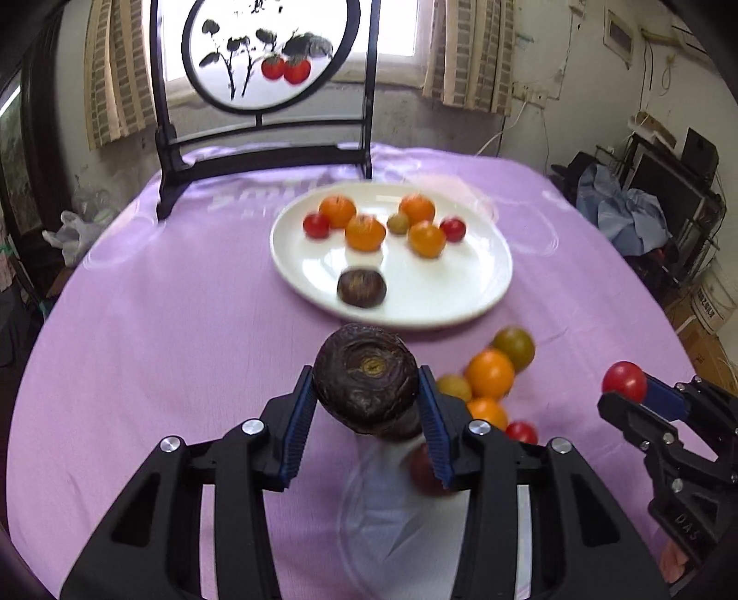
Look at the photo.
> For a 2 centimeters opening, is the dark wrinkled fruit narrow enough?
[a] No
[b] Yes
a
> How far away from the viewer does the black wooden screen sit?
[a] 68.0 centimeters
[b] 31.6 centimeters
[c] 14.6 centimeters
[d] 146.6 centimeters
b
